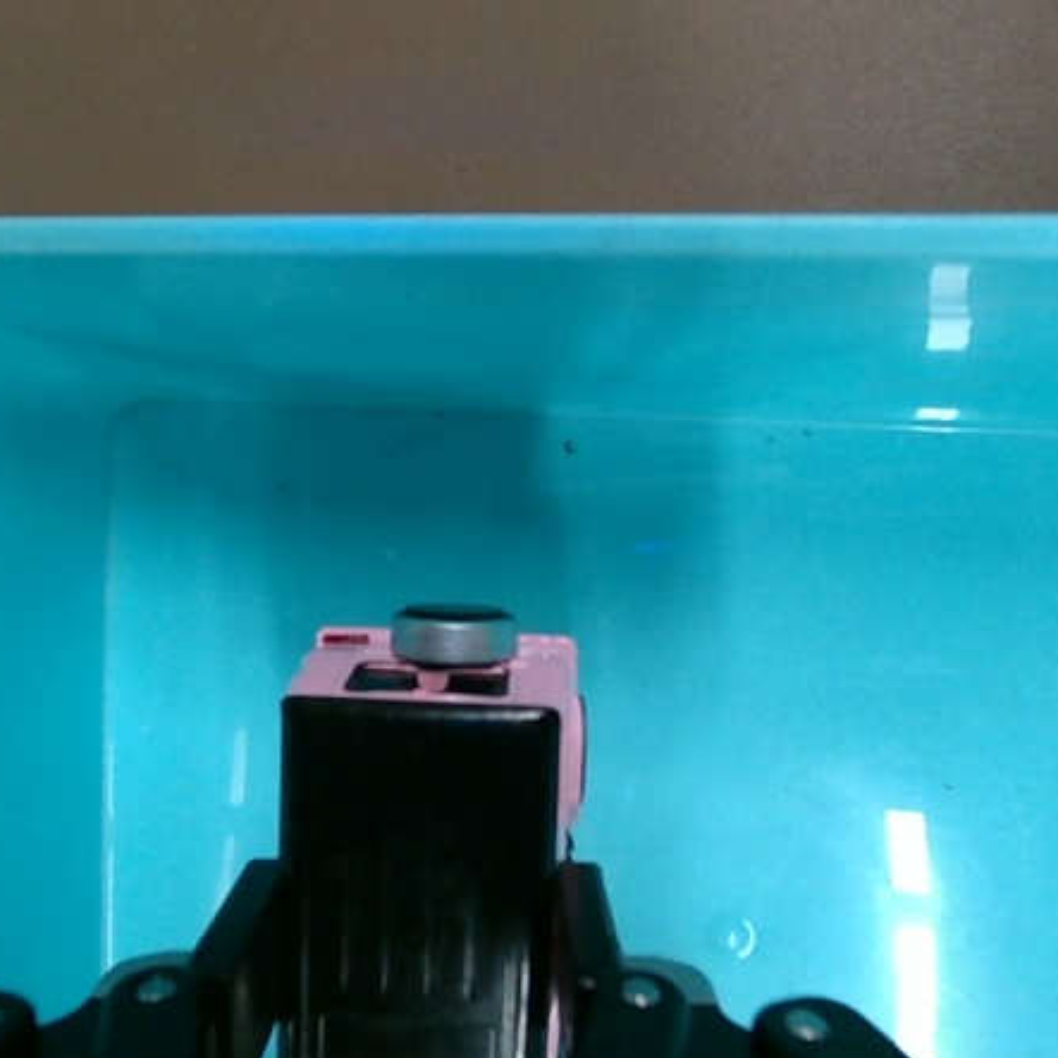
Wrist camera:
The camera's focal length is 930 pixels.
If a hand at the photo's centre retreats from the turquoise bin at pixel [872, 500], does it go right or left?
left
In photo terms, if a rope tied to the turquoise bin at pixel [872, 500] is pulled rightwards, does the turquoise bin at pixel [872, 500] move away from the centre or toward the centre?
away from the centre
